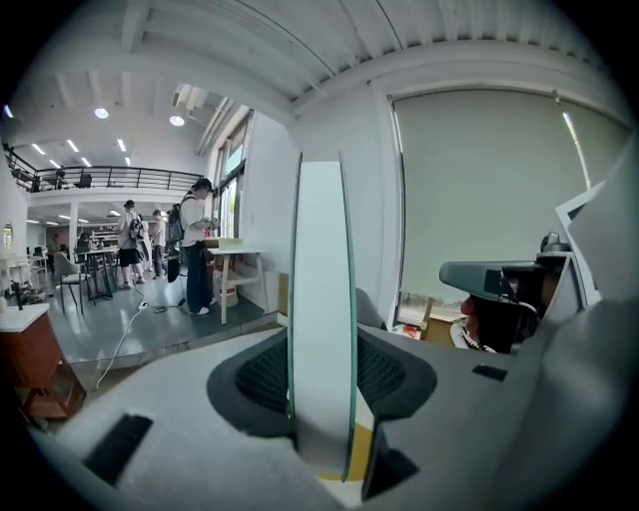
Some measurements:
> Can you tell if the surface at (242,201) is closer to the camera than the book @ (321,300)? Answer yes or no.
no
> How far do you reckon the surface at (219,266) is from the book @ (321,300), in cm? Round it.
Approximately 245 centimeters.
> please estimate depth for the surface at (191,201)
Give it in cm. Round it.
Estimated at 116 centimeters.
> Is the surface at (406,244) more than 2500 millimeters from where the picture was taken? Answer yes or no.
no
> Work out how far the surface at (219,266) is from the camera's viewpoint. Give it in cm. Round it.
The depth is 201 centimeters.
